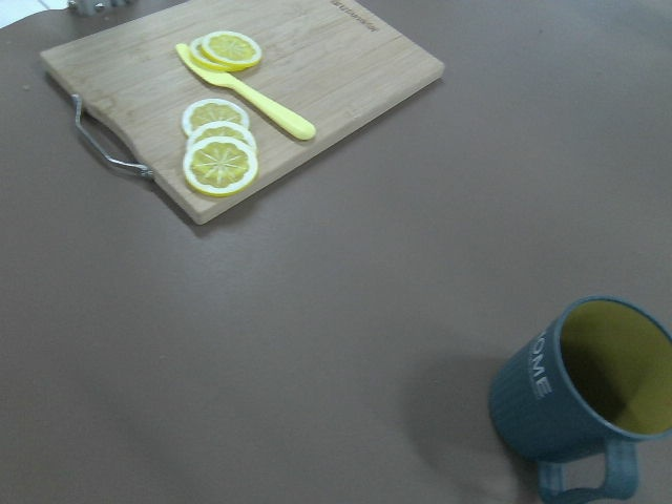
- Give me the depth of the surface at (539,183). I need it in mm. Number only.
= 474
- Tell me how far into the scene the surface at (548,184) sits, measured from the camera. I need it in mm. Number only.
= 475
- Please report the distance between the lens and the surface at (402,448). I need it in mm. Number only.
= 316
